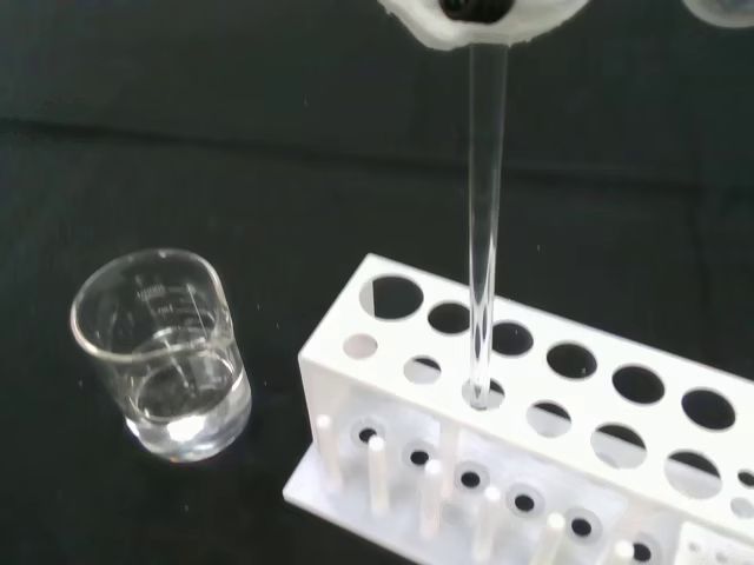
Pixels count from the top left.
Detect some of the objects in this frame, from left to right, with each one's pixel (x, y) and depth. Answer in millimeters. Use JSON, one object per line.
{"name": "glass beaker", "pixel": [156, 326], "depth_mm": 391}
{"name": "white test tube rack", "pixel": [589, 446], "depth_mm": 289}

